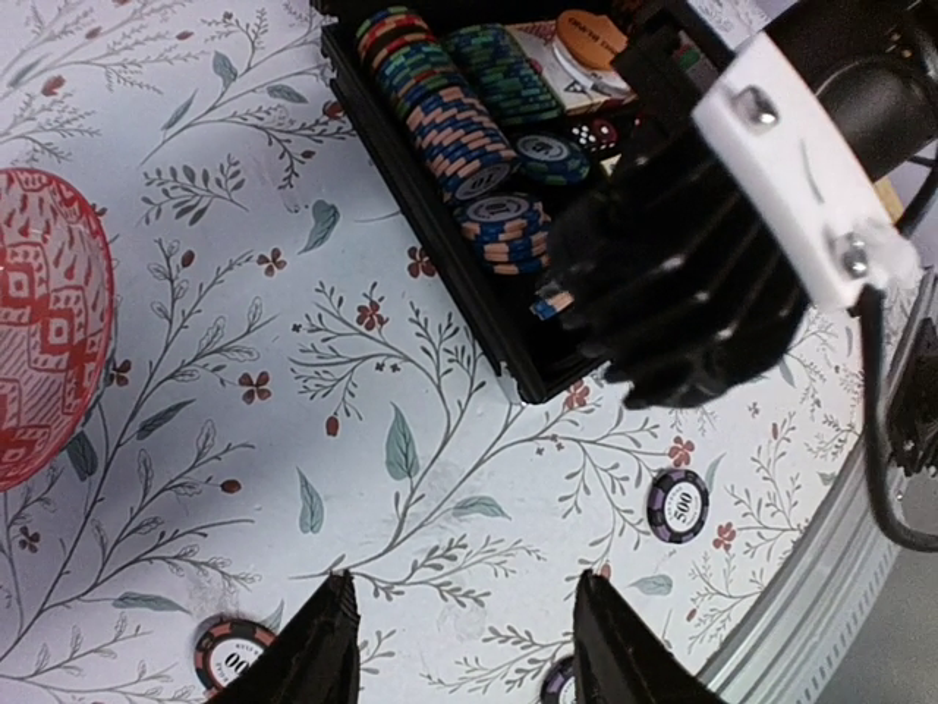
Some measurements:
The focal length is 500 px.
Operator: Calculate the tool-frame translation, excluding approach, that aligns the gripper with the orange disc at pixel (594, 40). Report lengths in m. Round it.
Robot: Right 0.07 meters, up 0.14 meters
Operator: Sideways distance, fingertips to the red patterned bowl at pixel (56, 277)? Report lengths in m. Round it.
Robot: Left 0.17 meters
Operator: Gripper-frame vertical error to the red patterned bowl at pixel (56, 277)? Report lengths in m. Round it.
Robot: Up 0.04 meters
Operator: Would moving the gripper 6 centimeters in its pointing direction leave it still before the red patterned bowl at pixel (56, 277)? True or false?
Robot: True
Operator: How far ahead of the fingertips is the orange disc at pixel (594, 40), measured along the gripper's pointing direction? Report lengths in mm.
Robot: 236 millimeters
